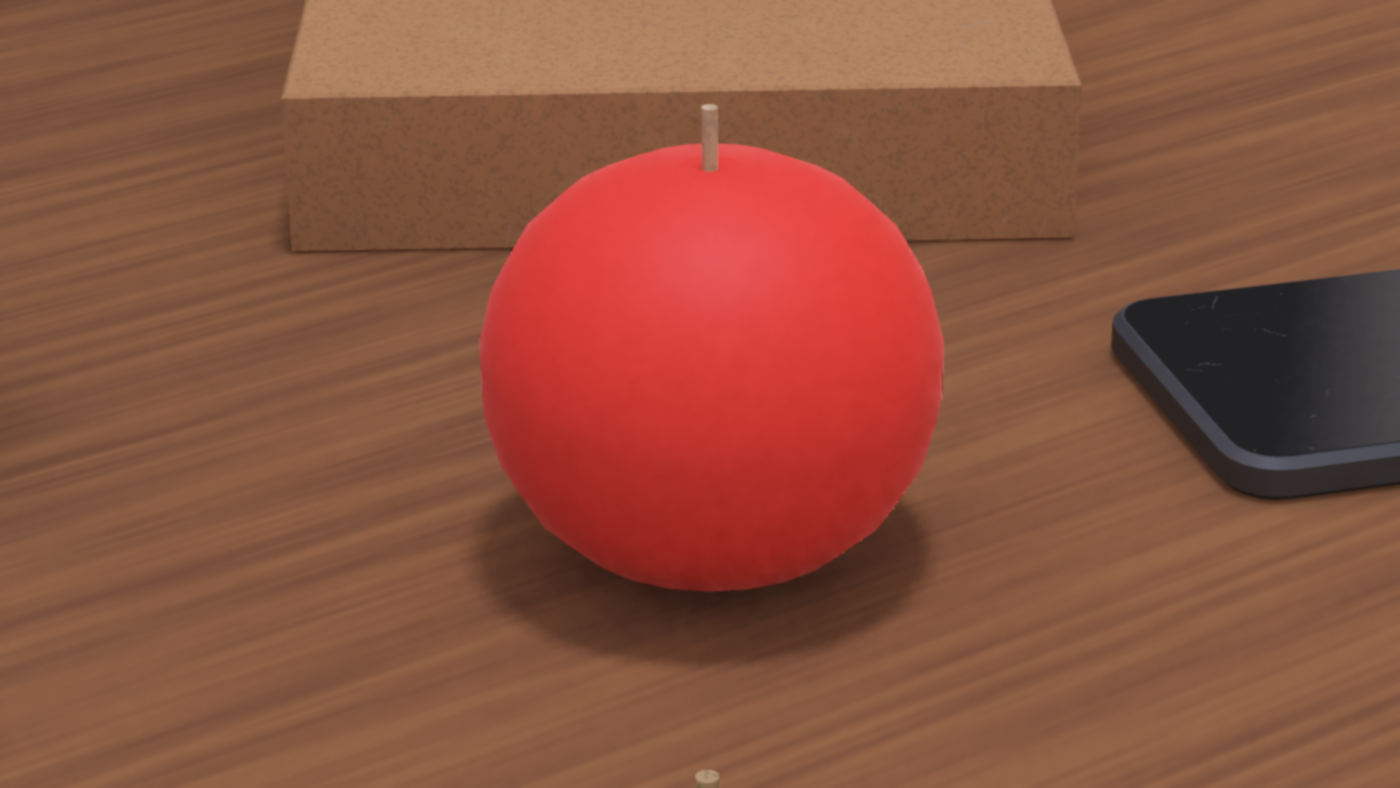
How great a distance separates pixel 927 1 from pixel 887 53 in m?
0.032

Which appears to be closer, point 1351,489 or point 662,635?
point 662,635

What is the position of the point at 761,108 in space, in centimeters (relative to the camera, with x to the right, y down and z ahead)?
(1.2, -5.5, 62.3)

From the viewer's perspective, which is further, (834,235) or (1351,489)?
(1351,489)

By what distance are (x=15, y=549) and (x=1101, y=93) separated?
0.286m

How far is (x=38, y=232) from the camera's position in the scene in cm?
64.5

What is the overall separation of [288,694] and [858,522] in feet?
0.299

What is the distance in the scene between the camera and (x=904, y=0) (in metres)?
0.665

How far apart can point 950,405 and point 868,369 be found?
0.306ft

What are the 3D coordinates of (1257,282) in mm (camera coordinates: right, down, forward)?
(108, -22, 619)

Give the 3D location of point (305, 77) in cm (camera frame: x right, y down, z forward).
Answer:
(-7.7, -6.2, 62.8)

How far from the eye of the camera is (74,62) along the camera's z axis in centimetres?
73.2

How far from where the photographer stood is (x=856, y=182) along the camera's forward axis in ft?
2.068

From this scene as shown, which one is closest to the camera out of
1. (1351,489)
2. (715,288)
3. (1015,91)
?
(715,288)

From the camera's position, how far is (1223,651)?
497 millimetres

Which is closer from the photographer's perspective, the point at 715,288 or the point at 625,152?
the point at 715,288

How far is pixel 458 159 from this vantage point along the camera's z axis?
62.6cm

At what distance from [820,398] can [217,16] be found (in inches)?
12.72

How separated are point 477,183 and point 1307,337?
16.4 centimetres

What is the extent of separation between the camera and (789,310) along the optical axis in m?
0.477

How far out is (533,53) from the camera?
0.638 m

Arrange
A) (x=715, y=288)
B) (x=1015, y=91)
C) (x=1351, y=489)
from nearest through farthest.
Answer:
(x=715, y=288)
(x=1351, y=489)
(x=1015, y=91)

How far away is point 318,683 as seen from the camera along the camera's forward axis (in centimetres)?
49.0
